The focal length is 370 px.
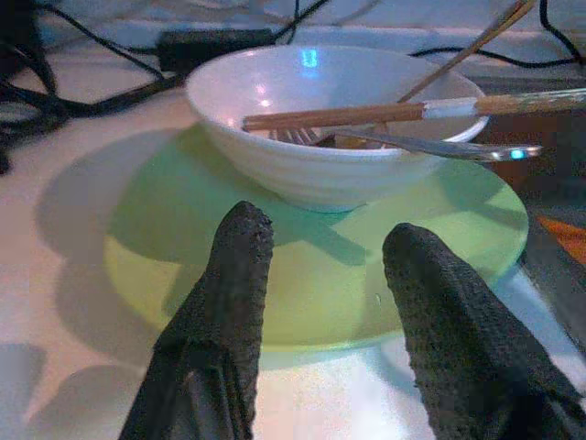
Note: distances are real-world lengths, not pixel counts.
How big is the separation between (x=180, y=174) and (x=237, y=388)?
0.184 meters

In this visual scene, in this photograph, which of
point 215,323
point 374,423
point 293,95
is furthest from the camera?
point 293,95

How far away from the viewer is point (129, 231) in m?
0.183

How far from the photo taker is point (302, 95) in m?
0.251

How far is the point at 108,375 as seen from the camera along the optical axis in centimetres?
14.4

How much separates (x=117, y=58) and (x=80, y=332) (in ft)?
1.219

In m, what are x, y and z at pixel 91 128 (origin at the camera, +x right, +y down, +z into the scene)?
(-0.173, -0.079, 0.309)

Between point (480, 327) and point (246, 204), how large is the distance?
64 mm

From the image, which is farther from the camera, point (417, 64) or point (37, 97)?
point (37, 97)

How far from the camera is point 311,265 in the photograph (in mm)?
177

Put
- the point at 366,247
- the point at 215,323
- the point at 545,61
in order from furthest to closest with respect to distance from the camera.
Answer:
the point at 545,61 → the point at 366,247 → the point at 215,323

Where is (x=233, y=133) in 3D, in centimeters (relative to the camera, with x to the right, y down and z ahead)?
(-2.5, -3.4, 14.2)

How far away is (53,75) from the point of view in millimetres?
381

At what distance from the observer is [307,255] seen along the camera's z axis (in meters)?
0.183

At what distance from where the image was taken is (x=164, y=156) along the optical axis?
0.783 ft

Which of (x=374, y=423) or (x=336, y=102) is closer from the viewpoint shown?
(x=374, y=423)

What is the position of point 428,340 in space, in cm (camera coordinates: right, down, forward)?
(2.6, 2.4, 7.5)

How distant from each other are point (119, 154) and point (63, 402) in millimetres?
190

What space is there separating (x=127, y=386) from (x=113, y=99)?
10.98 inches

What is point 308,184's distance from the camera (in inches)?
6.12

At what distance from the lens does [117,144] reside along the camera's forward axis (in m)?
0.291

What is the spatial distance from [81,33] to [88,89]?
0.362 feet
